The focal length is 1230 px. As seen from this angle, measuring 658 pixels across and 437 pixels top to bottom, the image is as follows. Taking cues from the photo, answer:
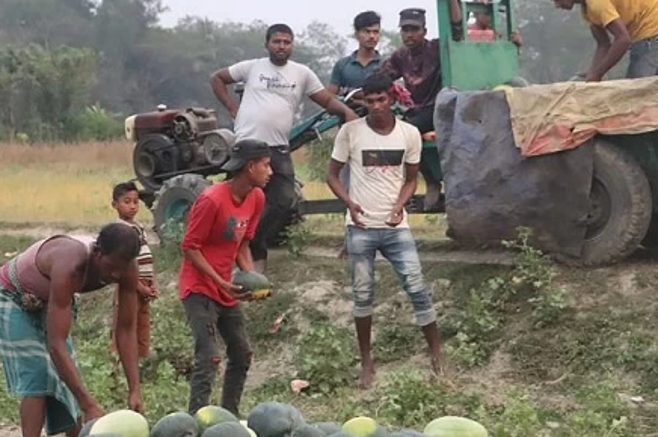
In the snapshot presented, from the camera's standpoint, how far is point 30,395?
19.0ft

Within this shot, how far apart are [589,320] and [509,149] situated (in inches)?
54.4

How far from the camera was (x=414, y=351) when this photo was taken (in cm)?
905

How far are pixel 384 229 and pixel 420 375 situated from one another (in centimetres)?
98

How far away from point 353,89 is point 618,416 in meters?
3.65

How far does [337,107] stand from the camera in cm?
926

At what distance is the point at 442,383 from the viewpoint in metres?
7.92

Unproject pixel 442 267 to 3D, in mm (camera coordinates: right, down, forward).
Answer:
(913, 393, 9927)

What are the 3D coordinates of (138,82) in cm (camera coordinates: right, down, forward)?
(-748, -535, 4820)

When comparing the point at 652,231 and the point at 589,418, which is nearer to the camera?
the point at 589,418

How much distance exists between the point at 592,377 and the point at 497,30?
3.34 metres

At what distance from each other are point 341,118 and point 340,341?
1.78 meters

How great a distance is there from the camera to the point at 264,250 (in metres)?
10.2

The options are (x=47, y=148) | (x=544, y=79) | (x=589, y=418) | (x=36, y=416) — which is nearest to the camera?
(x=36, y=416)

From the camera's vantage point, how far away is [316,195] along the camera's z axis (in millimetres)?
16862

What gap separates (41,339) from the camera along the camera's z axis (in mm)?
5759

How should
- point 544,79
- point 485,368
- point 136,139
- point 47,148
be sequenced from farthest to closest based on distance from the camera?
point 544,79, point 47,148, point 136,139, point 485,368

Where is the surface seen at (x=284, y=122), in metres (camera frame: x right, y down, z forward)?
(-0.34, -0.73, 9.45)

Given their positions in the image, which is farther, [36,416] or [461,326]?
[461,326]

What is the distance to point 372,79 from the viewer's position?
797cm

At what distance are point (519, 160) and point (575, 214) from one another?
561 millimetres

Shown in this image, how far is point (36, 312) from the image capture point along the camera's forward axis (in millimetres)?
5736

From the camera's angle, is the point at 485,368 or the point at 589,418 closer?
the point at 589,418
